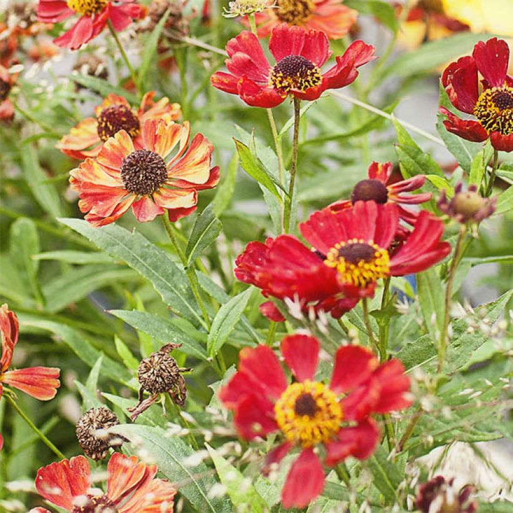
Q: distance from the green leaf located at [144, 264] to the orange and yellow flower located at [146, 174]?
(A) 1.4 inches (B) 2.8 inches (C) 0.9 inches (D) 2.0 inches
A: A
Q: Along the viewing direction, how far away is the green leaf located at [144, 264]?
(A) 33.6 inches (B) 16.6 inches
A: B
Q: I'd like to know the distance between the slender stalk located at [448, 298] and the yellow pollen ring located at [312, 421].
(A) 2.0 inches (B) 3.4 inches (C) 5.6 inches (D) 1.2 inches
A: A
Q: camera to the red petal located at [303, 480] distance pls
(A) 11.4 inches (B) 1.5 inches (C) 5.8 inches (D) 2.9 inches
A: A
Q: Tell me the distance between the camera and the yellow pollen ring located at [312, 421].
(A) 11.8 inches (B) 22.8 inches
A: A
